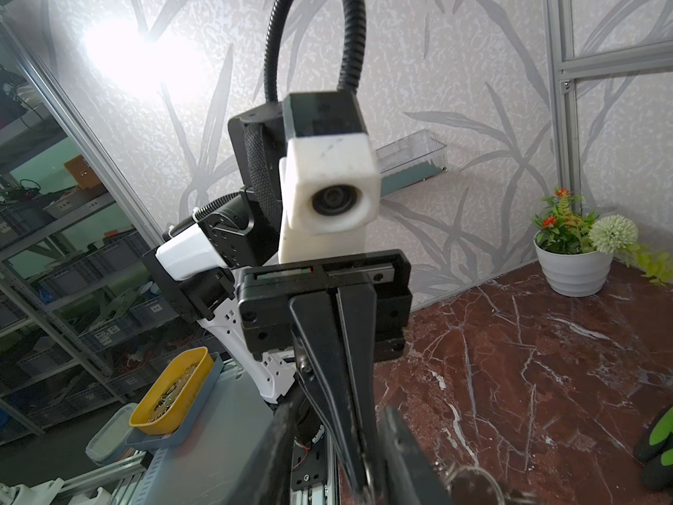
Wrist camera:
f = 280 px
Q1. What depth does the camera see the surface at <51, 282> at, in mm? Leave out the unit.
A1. 2058

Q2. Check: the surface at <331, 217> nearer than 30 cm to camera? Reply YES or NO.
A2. YES

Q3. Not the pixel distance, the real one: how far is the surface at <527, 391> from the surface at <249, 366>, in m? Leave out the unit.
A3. 0.486

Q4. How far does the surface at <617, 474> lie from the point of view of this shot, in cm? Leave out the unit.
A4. 37.6

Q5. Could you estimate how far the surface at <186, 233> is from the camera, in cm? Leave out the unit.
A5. 31.5

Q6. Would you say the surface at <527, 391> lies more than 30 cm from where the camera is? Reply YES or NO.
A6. YES

